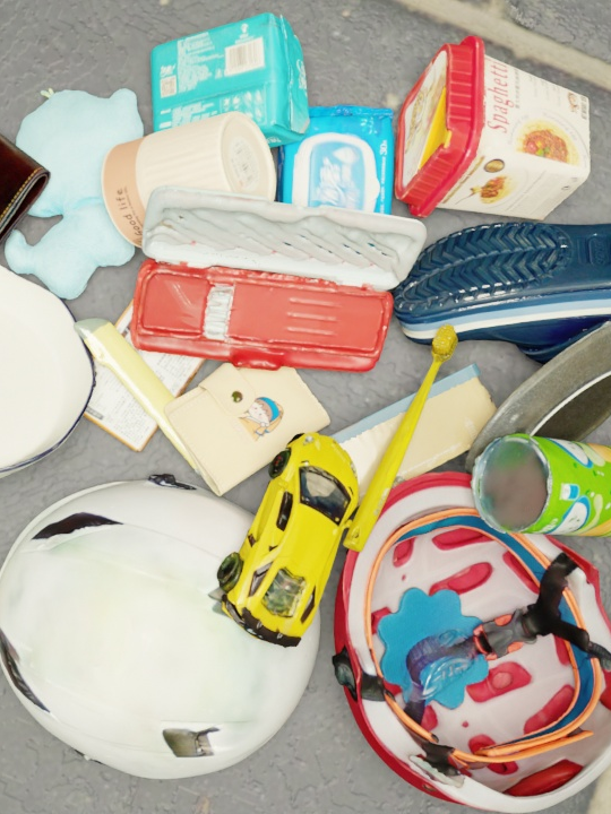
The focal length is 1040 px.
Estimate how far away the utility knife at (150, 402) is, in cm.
81.0
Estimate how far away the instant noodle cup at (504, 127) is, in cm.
80.9
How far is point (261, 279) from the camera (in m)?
0.747
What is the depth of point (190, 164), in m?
0.752
